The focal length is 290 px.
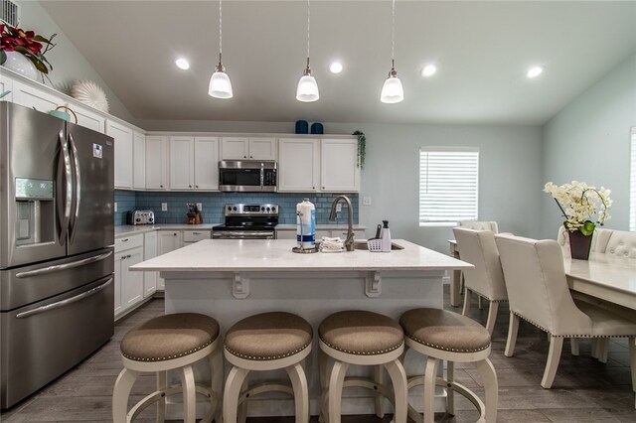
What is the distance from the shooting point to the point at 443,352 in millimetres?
1295

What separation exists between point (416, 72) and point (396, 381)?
3409 mm

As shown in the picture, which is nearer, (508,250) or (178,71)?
(508,250)

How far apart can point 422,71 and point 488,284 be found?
2.53m

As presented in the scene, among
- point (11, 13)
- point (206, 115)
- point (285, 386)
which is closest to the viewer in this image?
point (285, 386)

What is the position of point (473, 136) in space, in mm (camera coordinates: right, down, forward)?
(2453, -1184, 4496)

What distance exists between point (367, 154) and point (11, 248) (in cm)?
392

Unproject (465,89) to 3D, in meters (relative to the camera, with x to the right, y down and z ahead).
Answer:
(1.94, -1.60, 3.75)

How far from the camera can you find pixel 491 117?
4301 millimetres

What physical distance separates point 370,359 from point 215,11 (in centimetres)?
328

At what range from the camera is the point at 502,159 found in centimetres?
452

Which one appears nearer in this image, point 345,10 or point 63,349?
point 63,349

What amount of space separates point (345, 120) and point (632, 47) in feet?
11.0

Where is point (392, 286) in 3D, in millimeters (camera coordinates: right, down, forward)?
(435, 441, 1675)

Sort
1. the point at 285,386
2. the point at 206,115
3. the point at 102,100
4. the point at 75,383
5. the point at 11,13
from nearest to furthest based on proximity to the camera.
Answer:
the point at 285,386, the point at 75,383, the point at 11,13, the point at 102,100, the point at 206,115

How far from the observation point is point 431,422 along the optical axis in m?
1.33

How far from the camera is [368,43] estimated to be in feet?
10.2

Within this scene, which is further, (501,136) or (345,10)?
(501,136)

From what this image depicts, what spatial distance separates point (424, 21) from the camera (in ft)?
9.52

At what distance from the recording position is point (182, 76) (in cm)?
352

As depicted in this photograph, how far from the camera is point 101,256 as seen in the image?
7.75 ft

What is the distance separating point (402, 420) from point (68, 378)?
227 centimetres

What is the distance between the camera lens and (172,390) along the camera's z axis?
5.11 ft
